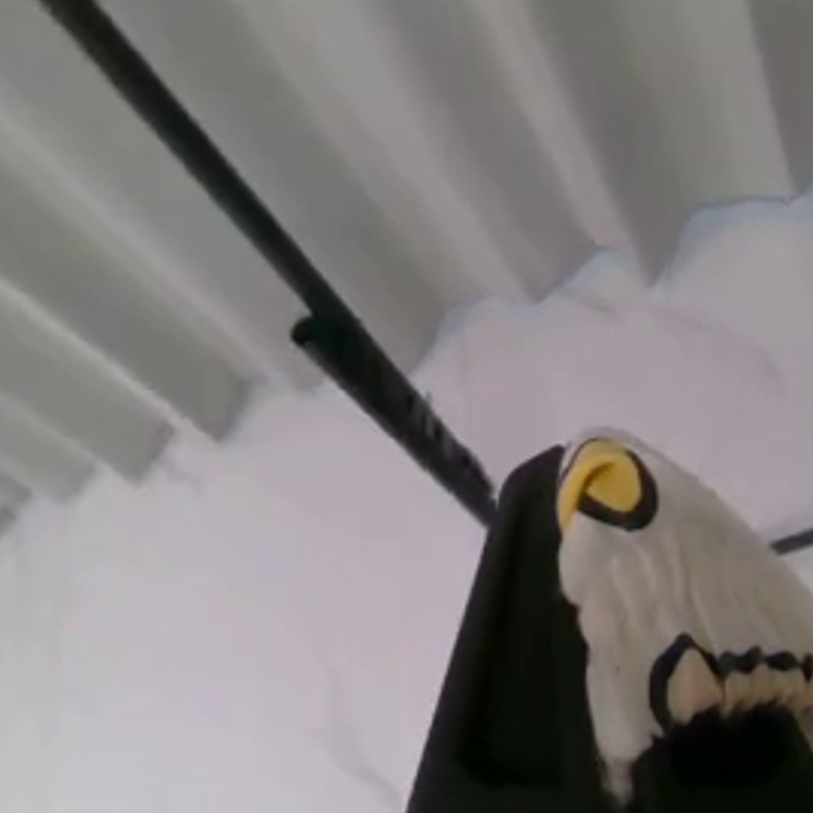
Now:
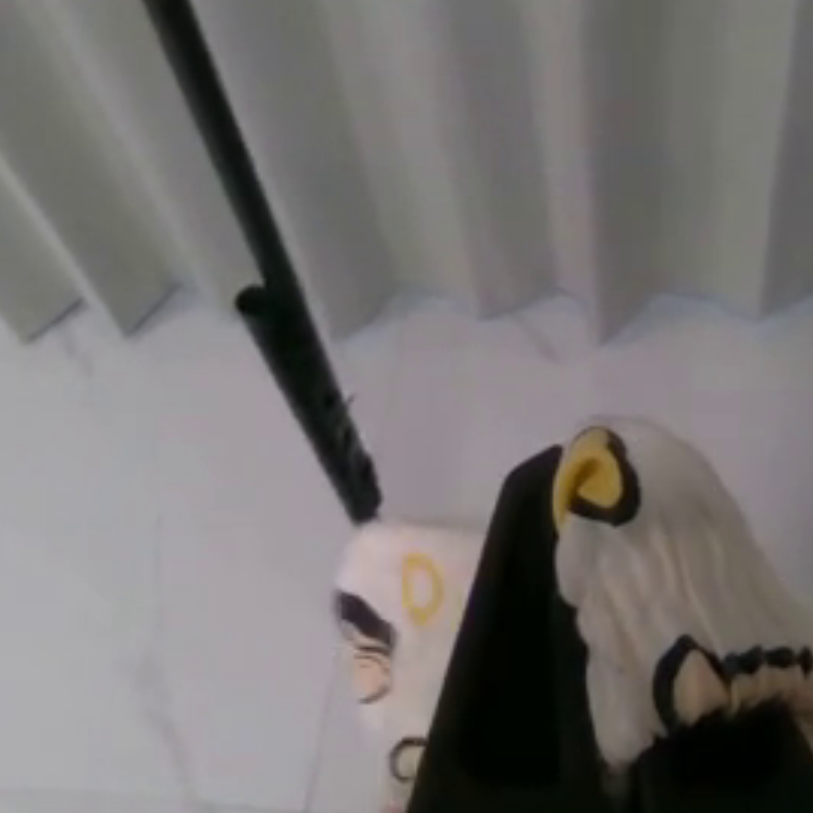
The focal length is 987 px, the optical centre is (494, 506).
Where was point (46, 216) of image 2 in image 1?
[113, 358]
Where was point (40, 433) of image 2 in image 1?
[176, 556]
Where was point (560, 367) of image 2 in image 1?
[622, 318]
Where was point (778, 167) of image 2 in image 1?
[759, 44]
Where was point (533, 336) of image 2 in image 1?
[586, 300]
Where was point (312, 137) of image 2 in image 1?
[317, 194]
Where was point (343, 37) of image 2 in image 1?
[310, 91]
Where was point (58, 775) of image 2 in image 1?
out of view
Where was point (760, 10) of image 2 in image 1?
out of view
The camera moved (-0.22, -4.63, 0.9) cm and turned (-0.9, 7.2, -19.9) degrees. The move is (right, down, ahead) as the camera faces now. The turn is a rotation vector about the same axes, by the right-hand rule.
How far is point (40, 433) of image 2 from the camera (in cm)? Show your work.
Match in image 1: (176, 556)
Lens distortion: small
Without the rotation = (176, 556) rotated by (0.9, -7.2, 19.9) degrees = (40, 404)
Shift in y = 404 - 433 = -29 px
Pixels from centre = 404 - 506 = -102 px
Depth = (focal length · move down - pixels from centre · move ahead) / shift = (987 · (-4.63) - (-102) · 0.9) / (-29) = (-4569.81 - (-91.8)) / (-29) = -4478.01 / (-29) = 154.4 cm
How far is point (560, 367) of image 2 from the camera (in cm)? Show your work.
Match in image 1: (622, 318)
Lens distortion: small
Without the rotation = (622, 318) rotated by (0.9, -7.2, 19.9) degrees = (558, 338)
Shift in y = 338 - 367 = -29 px
Pixels from centre = 338 - 506 = -168 px
Depth = (focal length · move down - pixels from centre · move ahead) / shift = (987 · (-4.63) - (-168) · 0.9) / (-29) = (-4569.81 - (-151.2)) / (-29) = -4418.61 / (-29) = 152.4 cm
